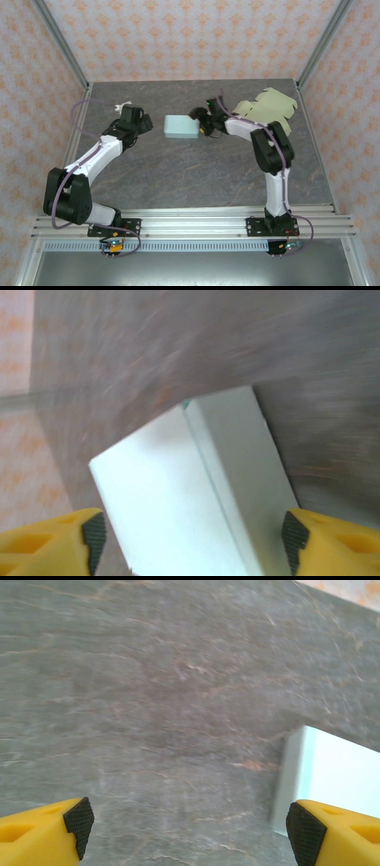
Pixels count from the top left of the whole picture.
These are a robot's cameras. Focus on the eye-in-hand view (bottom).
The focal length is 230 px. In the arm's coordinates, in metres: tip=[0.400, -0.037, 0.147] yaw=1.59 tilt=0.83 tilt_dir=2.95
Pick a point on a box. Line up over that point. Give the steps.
Box: at (338, 776)
Going straight down, the gripper lands at: (160, 811)
Error right in the picture ≈ 0.158 m
Error up in the picture ≈ 0.028 m
Picture right, in the arm's axes = (cos(yaw), sin(yaw)) = (cos(1.59), sin(1.59)) = (-0.019, 1.000)
Picture up, in the arm's axes = (-sin(yaw), cos(yaw)) = (-1.000, -0.019)
Move = error right · picture right + error up · picture up = 0.158 · (-0.019, 1.000) + 0.028 · (-1.000, -0.019) = (-0.031, 0.157) m
Goal = tip + move = (0.400, -0.037) + (-0.031, 0.157) = (0.369, 0.120) m
Length of the move = √((-0.031)² + 0.157²) = 0.160 m
Lined up before the move (within 0.02 m)? 0.160 ≥ 0.02, so no
